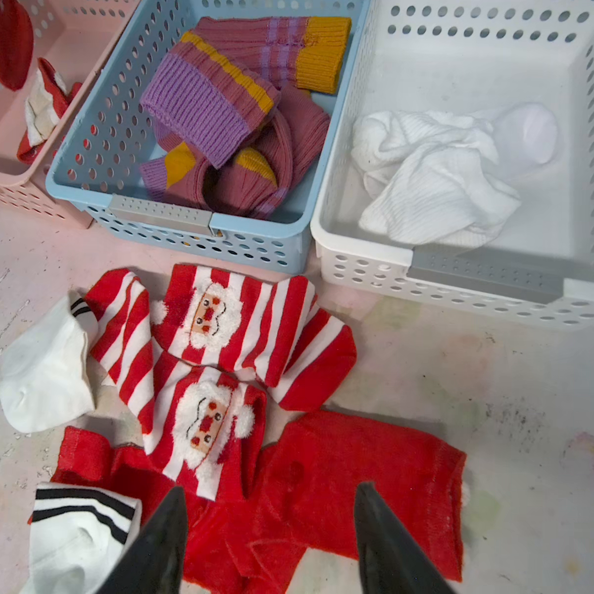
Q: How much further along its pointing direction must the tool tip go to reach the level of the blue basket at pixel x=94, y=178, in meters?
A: Approx. 0.254 meters.
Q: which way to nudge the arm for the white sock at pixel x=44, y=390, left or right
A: Left.
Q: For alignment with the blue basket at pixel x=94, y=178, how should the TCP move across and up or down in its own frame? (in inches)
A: Left by 6.0 inches, up by 2.0 inches.
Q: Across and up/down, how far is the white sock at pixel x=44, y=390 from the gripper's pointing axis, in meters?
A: Left by 0.179 meters, down by 0.090 meters.
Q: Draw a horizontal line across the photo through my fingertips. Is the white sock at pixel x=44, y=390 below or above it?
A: Above.
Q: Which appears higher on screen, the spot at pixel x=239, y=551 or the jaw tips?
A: The jaw tips.
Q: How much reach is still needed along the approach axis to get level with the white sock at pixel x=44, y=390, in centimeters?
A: Approx. 15.1 centimeters.
